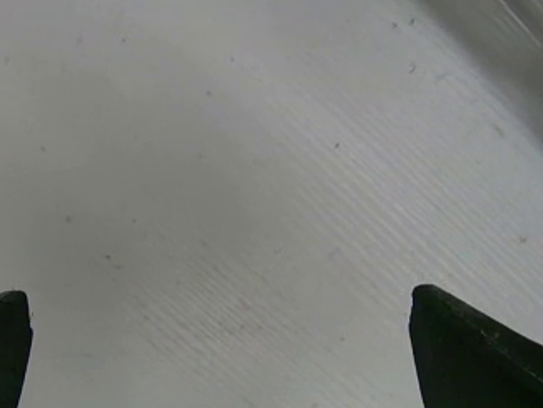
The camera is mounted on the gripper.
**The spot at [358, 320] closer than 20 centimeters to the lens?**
no

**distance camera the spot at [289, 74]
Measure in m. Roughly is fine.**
roughly 0.28 meters

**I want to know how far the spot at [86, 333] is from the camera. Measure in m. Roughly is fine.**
roughly 0.32 meters

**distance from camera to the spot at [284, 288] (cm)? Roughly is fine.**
roughly 30 centimeters

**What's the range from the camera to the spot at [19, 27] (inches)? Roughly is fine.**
roughly 12 inches

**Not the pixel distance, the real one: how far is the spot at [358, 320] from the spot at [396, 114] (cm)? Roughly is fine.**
roughly 9 centimeters

